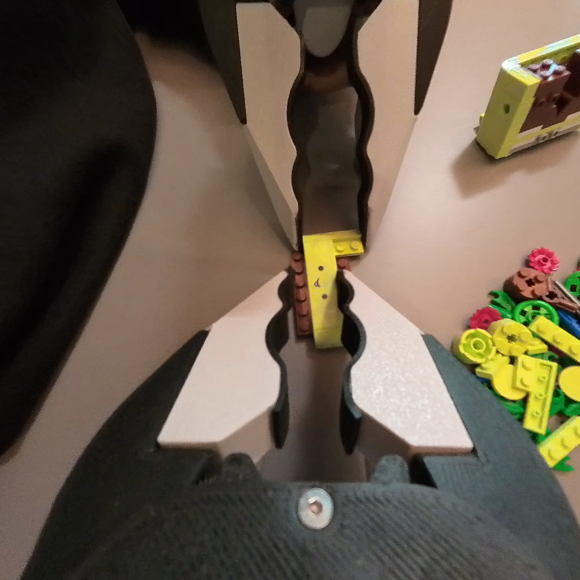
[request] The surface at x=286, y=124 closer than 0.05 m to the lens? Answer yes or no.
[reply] No.
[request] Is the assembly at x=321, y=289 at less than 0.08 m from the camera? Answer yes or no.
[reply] No.
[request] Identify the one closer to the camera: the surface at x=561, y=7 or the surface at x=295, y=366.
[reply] The surface at x=295, y=366.
